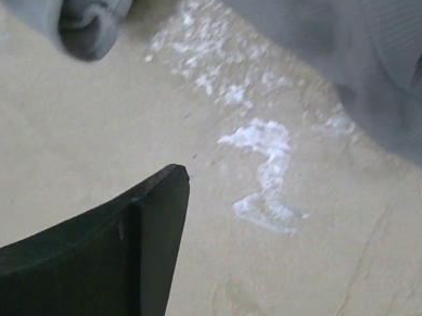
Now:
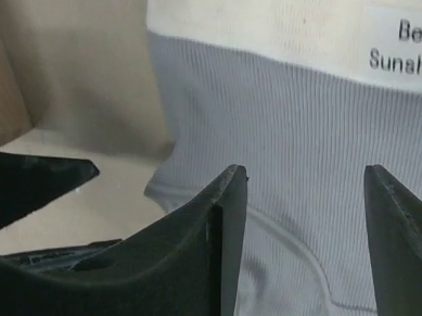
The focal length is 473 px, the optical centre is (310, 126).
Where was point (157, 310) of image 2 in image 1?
on the gripper
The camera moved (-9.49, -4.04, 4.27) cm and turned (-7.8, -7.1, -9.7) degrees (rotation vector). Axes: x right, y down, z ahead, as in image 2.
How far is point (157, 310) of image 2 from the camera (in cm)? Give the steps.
In image 1: it moves with the camera, so can't triangulate
Depth ≈ 6.2 cm
